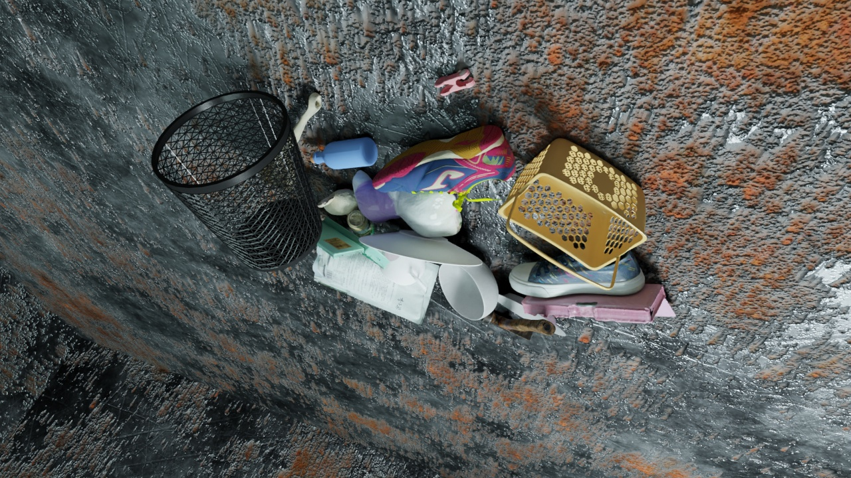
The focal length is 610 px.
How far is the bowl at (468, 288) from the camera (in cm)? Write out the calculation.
Endpoints: (442, 290), (498, 290)
Physical span ≈ 11.2 cm
Apparent span = 498 - 442 = 56 px
Distance from the camera = focal length × physical span / apparent span = 610 × 11.2 / 56 = 122.0 cm
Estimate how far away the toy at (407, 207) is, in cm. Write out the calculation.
Endpoints: (353, 191), (461, 221)
Physical span ≈ 19.8 cm
Apparent span = √((461 - 353)² + (221 - 191)²) = 112 px
Distance from the camera = focal length × physical span / apparent span = 610 × 19.8 / 112 = 107.8 cm
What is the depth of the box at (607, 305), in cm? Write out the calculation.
Endpoints: (524, 312), (665, 299)
Physical span ≈ 25.5 cm
Apparent span = √((665 - 524)² + (312 - 299)²) = 142 px
Distance from the camera = focal length × physical span / apparent span = 610 × 25.5 / 142 = 109.5 cm
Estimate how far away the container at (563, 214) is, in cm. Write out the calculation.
Endpoints: (526, 164), (643, 243)
Physical span ≈ 20.2 cm
Apparent span = √((643 - 526)² + (243 - 164)²) = 141 px
Distance from the camera = focal length × physical span / apparent span = 610 × 20.2 / 141 = 87.4 cm
